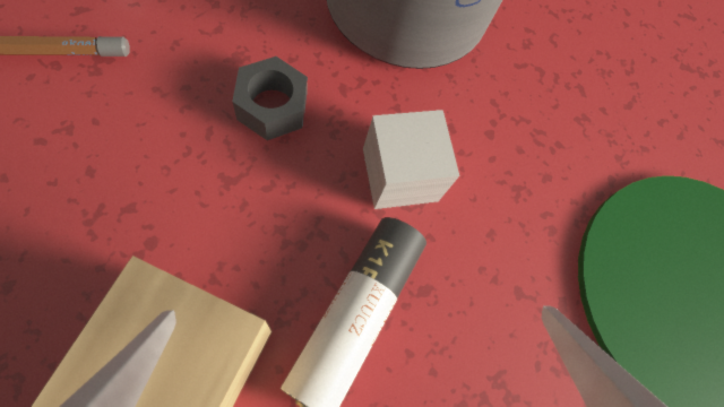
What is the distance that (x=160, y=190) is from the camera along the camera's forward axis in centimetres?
17.0

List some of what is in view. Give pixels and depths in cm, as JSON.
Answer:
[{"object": "battery", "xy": [355, 315], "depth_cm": 14.6}, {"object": "nut", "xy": [265, 81], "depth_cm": 18.3}, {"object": "cube", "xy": [408, 158], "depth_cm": 15.8}, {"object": "coaster", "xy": [660, 286], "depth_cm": 17.8}]

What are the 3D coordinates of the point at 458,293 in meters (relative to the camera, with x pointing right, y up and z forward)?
(0.035, -0.033, 0.171)

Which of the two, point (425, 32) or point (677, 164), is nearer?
point (425, 32)

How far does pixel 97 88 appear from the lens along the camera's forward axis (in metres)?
0.180

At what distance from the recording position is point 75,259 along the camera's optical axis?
158 millimetres

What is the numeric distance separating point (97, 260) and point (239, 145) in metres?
0.063

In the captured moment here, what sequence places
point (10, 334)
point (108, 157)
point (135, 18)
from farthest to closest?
1. point (135, 18)
2. point (108, 157)
3. point (10, 334)

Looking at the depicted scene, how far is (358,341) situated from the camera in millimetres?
144

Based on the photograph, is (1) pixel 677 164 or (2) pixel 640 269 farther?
(1) pixel 677 164

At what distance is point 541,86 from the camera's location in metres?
0.208

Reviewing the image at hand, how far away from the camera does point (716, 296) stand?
18.0cm

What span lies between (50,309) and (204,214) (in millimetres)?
56

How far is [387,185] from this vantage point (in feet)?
0.513

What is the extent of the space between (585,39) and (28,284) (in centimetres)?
24.7

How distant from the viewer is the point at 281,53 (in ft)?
0.644

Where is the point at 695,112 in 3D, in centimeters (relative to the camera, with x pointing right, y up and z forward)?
(15.2, 4.2, 21.5)

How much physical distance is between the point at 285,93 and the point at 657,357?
17.1 centimetres
